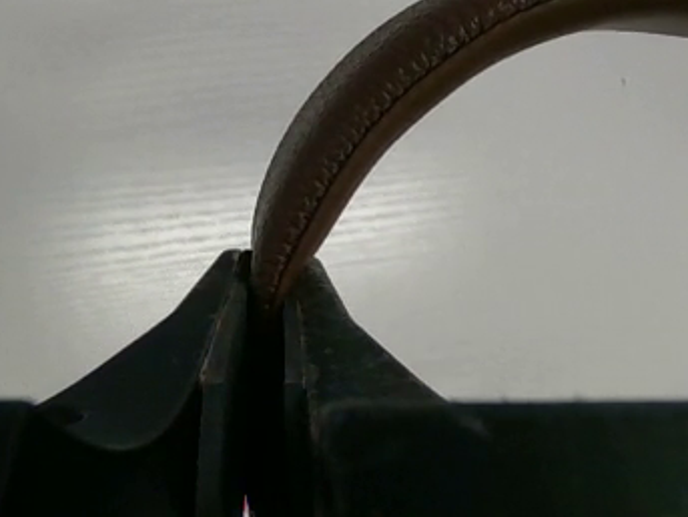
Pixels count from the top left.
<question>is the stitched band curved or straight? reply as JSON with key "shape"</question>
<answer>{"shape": "curved"}</answer>
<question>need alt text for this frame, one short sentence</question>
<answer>A brown stitched band is held between dark gripper jaws over a pale, wood-grained surface.</answer>
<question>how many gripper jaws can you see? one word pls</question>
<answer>Two</answer>
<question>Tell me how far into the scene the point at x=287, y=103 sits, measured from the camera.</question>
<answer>Around 0.322m</answer>
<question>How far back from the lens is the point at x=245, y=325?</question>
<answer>Around 0.115m</answer>
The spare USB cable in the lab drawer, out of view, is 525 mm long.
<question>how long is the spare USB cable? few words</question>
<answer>525 mm long</answer>
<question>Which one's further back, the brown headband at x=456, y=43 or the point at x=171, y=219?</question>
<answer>The point at x=171, y=219</answer>
